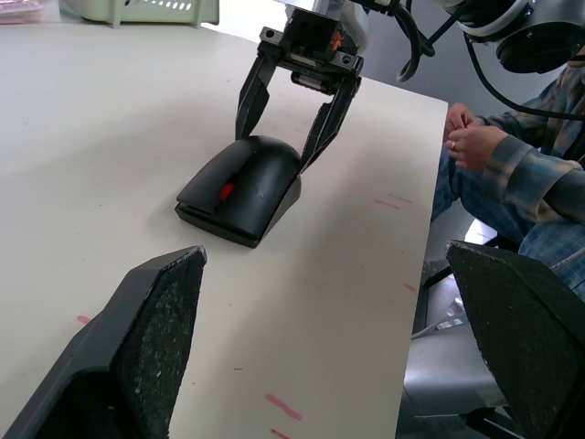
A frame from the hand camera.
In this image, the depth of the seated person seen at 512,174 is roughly 62.7 cm.
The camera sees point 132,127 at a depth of 31.2 cm.
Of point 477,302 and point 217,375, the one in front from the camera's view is point 477,302.
